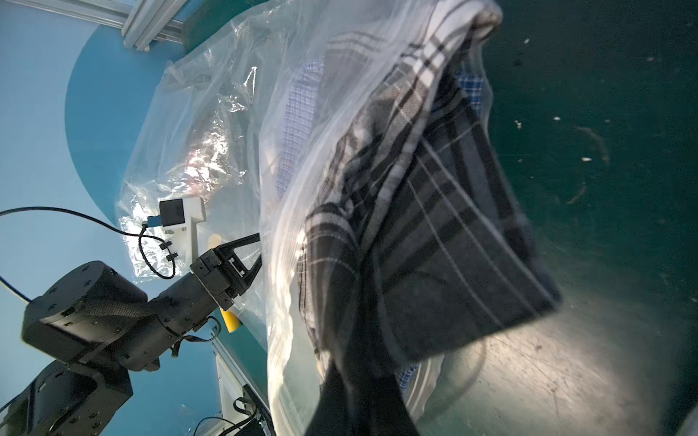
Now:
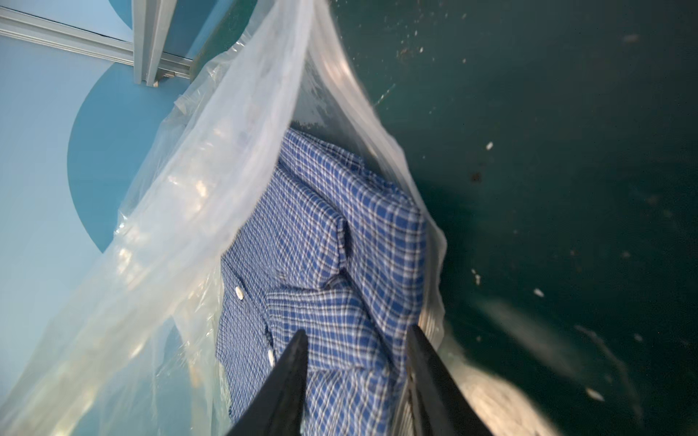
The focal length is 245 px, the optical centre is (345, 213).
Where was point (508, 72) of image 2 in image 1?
out of view
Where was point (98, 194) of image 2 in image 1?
[101, 166]
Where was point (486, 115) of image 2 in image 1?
[524, 22]
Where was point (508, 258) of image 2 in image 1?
[539, 107]
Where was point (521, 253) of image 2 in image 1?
[547, 101]
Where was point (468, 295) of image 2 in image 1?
[513, 139]
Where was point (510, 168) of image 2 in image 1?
[540, 52]
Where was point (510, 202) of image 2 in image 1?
[540, 73]
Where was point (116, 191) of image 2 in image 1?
[119, 162]
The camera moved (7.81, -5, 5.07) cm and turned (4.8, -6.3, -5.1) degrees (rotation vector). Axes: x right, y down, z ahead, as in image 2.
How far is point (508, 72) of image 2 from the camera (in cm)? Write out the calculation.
Same point in image 1: out of view, so can't triangulate
Depth ~ 8.2 cm
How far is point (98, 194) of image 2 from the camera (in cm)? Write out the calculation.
Same point in image 1: (101, 166)
Lens distortion: small
Without the rotation = (101, 166) rotated by (-4.8, 6.3, 5.1) degrees = (156, 172)
Parallax in x = 156 - 98 = 58 px
Pixels from centre = 156 - 345 = -189 px
Depth = (focal length * move right - pixels from centre * move ahead) / parallax = (245 * 7.81 - (-189) * 5.07) / 58 = (1913.45 - (-958.23)) / 58 = 2871.68 / 58 = 49.5 cm
